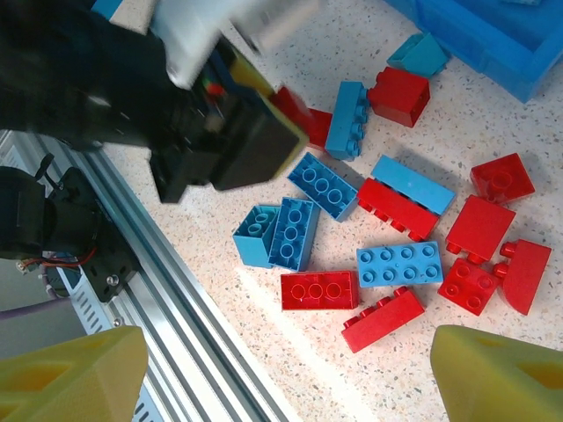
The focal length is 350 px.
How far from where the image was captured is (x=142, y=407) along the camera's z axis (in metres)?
0.377

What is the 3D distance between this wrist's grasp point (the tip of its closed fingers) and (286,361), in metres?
0.247

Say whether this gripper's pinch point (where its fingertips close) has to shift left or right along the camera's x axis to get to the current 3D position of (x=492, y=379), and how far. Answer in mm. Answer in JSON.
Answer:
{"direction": "right", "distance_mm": 40}

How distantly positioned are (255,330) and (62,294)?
0.302 metres

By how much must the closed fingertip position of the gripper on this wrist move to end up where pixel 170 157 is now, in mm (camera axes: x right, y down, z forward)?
(-60, -64, 85)

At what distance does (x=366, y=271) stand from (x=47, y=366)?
0.242 meters

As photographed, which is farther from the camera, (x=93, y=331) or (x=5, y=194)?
(x=93, y=331)

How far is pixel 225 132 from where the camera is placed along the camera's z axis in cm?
17.9

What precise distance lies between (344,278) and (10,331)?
18.10 inches

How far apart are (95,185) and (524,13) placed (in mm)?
508

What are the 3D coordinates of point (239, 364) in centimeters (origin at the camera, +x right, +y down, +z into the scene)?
(-4.3, 14.8, 33.9)

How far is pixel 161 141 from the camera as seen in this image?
0.176m

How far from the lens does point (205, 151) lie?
16.8cm

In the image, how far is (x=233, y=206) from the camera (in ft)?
1.213

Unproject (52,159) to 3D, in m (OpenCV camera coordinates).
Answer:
(-0.344, -0.082, 0.510)

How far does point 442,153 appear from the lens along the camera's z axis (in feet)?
0.953

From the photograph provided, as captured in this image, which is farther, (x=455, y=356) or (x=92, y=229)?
(x=92, y=229)

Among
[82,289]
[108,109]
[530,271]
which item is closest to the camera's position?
[108,109]

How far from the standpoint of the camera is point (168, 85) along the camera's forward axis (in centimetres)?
16.2

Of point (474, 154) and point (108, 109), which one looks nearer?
point (108, 109)

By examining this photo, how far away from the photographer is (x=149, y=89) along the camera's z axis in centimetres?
15.7

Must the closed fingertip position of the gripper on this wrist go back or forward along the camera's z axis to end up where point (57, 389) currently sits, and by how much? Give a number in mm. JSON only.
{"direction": "back", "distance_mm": 33}

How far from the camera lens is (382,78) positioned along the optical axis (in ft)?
0.953

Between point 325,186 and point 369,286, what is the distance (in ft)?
0.317

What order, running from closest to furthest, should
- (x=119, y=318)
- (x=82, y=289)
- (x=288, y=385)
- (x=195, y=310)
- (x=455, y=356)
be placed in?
(x=455, y=356) < (x=288, y=385) < (x=195, y=310) < (x=119, y=318) < (x=82, y=289)

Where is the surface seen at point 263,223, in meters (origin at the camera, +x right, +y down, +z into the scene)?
(-0.018, 0.009, 0.330)

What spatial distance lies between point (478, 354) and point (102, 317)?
0.452 metres
